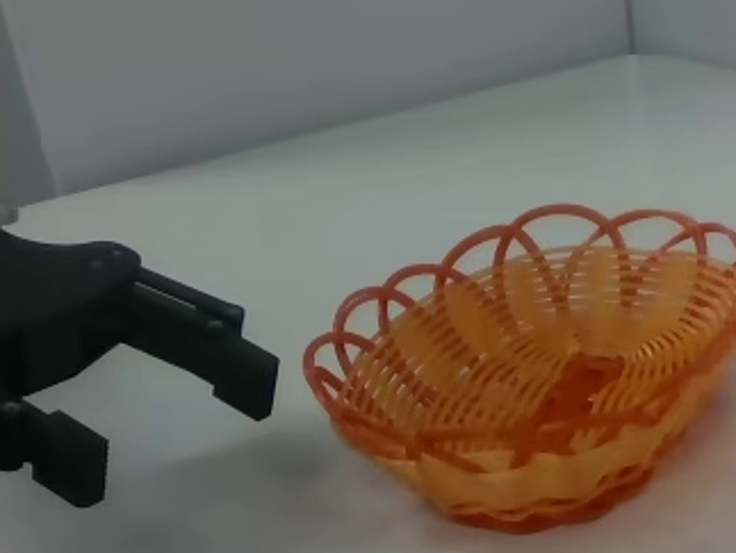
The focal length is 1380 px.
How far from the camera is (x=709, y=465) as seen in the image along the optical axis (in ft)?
1.333

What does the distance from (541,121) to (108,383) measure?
0.365 meters

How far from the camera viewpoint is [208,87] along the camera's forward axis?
2.854 feet

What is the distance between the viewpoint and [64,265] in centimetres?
40.2

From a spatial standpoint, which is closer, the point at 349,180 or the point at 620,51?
the point at 349,180

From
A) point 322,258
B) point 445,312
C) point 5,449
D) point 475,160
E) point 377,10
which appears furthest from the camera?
point 377,10

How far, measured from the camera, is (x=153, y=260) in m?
0.691

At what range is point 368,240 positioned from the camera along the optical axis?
0.665 meters

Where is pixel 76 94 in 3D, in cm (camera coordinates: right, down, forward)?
(-17.4, -10.8, 84.6)

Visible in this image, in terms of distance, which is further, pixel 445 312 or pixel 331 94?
pixel 331 94

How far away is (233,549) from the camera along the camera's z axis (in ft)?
1.348

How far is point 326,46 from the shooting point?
2.912 ft

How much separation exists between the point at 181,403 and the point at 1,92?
71.7cm

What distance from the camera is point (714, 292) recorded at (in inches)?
17.24

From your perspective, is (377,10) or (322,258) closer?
(322,258)

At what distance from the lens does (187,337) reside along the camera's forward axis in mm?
415

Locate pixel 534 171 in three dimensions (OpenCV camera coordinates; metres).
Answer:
(0.087, -0.055, 0.724)

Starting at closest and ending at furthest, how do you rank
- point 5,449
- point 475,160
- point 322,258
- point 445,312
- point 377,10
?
point 5,449 < point 445,312 < point 322,258 < point 475,160 < point 377,10

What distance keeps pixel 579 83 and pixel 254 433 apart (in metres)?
0.486

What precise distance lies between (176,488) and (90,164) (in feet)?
1.447

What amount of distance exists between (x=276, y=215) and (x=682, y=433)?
369mm

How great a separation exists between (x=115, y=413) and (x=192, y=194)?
295 millimetres

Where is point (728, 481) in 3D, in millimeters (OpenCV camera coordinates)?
(105, 60, 396)
